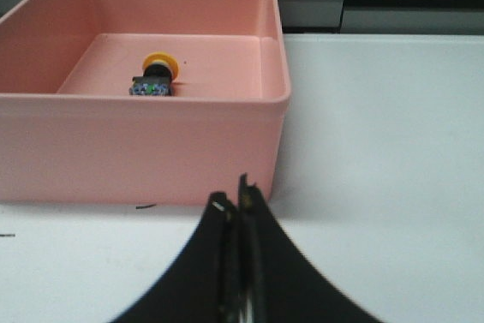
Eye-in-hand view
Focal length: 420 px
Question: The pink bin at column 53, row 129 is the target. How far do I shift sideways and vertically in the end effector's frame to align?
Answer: left 11.9 cm / down 4.0 cm

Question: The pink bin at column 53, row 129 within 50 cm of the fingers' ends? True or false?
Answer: true

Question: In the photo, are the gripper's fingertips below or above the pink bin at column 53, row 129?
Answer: below

